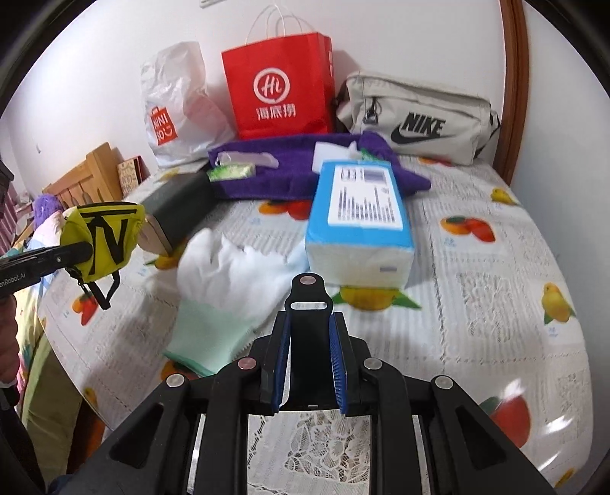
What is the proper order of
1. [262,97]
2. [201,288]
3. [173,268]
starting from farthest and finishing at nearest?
[262,97], [173,268], [201,288]

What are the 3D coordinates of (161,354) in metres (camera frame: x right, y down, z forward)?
(-0.140, 0.090, 0.176)

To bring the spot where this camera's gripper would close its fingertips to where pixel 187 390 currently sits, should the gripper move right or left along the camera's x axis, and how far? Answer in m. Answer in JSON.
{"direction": "left", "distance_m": 0.041}

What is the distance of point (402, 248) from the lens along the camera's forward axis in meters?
0.174

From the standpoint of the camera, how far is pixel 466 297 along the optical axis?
0.191m

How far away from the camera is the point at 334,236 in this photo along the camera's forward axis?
0.604 ft

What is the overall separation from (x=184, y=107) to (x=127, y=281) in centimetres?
40.4

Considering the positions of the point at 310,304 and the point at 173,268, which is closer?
the point at 310,304

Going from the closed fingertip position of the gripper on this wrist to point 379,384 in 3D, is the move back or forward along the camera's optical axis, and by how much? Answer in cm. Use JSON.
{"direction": "back", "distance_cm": 6.4}

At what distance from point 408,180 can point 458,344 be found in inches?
8.83

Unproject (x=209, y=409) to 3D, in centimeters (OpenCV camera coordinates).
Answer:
(-2.8, 4.2, 5.1)

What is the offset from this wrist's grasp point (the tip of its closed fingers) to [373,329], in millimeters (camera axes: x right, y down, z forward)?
(51, 22, 53)

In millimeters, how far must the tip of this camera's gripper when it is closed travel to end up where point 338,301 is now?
82

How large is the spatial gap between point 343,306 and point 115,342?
0.825 ft

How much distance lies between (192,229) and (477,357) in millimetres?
368

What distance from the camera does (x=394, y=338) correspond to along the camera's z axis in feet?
0.574

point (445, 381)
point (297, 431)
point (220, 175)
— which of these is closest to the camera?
point (445, 381)

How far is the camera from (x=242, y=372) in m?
0.069

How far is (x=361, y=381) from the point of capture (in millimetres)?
71

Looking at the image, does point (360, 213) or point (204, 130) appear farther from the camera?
point (204, 130)

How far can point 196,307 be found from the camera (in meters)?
0.184

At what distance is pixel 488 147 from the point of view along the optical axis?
1.562ft

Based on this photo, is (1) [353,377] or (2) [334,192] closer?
(1) [353,377]

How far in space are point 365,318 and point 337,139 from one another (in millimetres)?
394

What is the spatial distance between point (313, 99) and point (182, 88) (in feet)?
1.000

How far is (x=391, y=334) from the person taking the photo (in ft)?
0.583

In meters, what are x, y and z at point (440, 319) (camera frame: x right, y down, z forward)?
(0.116, 0.054, 0.180)
